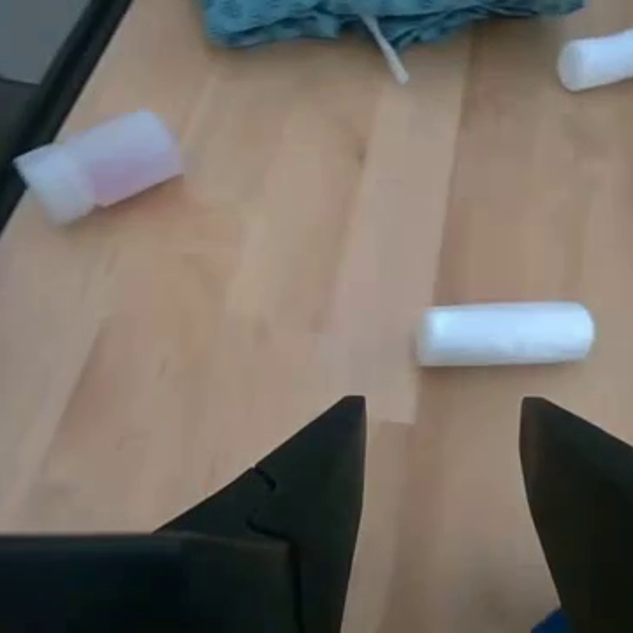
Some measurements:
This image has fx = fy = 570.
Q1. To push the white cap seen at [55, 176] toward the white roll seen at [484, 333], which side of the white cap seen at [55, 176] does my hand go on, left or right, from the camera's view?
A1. left

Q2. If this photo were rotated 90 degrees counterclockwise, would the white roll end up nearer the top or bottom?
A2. top

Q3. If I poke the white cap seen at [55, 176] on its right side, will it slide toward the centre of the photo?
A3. no

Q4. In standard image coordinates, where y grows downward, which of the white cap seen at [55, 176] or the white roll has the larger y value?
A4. the white roll

